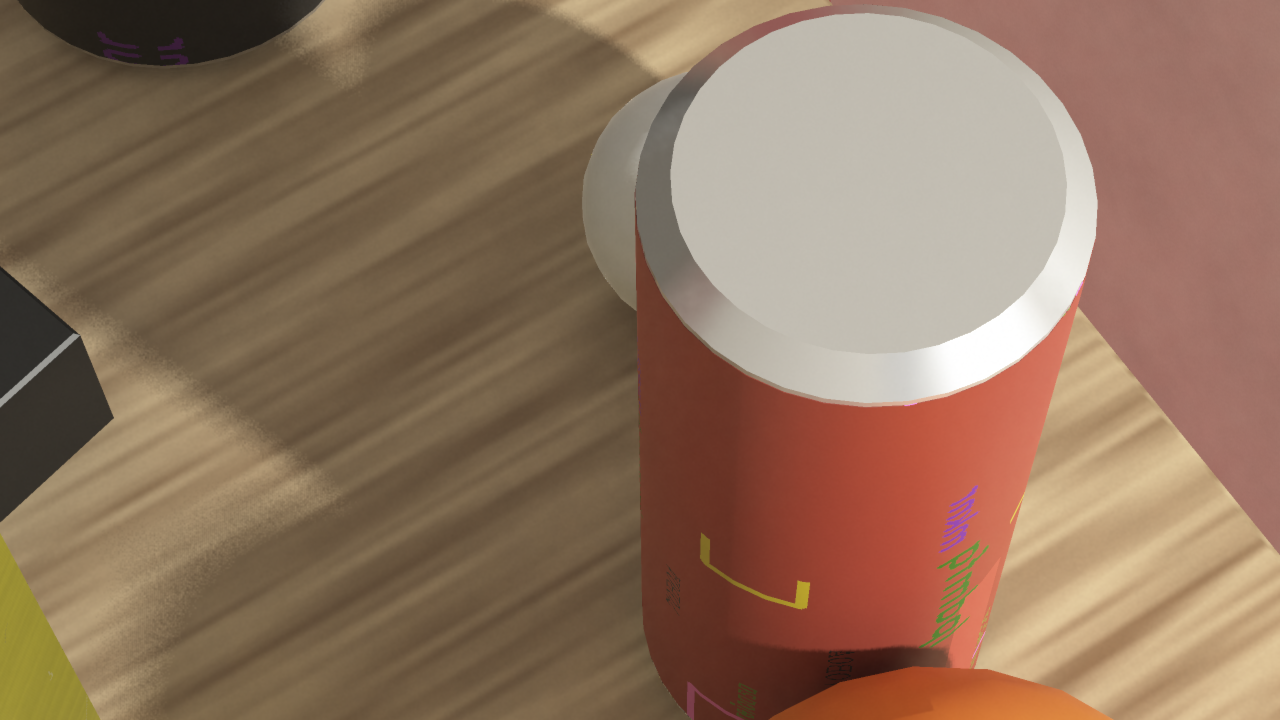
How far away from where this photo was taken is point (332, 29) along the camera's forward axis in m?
0.482

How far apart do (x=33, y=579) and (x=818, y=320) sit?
0.180 meters

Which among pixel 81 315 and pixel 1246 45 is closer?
pixel 81 315

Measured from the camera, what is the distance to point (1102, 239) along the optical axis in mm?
1040

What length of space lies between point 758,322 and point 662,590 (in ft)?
0.304

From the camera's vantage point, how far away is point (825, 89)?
317 mm

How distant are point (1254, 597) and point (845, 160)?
15.2 cm

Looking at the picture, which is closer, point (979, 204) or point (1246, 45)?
point (979, 204)

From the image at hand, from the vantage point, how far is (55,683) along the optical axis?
15.61 inches

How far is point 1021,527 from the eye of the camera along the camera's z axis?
43.8 centimetres

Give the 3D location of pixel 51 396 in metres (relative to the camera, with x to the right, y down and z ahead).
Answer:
(-0.091, 0.006, 0.426)

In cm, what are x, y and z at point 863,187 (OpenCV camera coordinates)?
(2.5, -2.0, 31.1)

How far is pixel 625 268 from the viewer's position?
42.9cm

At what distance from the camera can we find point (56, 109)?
1.558 feet

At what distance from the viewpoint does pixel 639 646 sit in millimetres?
429

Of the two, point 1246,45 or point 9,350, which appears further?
point 1246,45

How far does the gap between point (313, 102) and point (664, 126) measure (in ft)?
0.556

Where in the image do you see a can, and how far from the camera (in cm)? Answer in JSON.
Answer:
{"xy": [844, 347], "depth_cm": 30.2}
